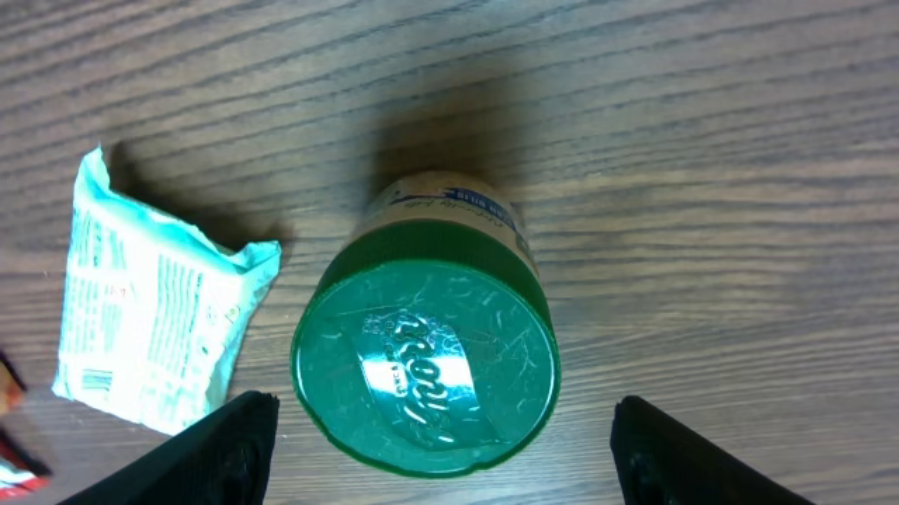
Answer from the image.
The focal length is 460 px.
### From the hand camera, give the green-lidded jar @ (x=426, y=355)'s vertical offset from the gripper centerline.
0.8 centimetres up

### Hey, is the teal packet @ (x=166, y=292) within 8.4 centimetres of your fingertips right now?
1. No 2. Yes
1. No

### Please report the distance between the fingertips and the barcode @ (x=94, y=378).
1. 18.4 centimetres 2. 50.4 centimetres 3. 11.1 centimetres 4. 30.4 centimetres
1. 18.4 centimetres

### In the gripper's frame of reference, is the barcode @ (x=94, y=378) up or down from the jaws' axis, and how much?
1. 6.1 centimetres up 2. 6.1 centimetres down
2. 6.1 centimetres down

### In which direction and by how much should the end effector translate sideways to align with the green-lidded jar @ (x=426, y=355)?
0.4 centimetres to the left

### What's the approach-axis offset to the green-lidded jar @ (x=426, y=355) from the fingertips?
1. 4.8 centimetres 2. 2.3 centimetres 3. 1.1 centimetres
3. 1.1 centimetres

